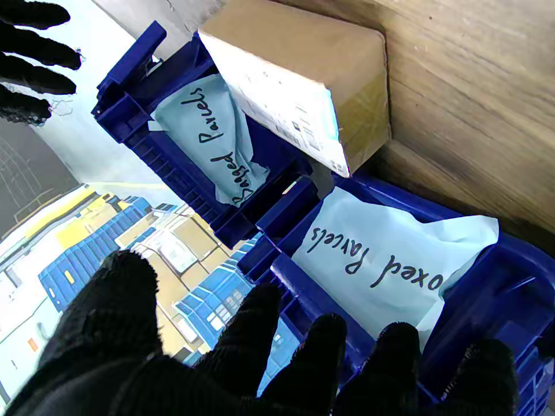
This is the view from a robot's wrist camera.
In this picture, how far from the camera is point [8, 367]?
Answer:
53.1 cm
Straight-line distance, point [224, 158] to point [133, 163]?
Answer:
43.6 cm
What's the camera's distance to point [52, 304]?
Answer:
56.2 cm
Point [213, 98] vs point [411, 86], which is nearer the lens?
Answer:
Point [411, 86]
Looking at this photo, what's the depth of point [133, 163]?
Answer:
70.0 cm
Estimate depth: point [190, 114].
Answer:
32.9 cm
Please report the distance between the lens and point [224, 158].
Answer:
34.5 cm
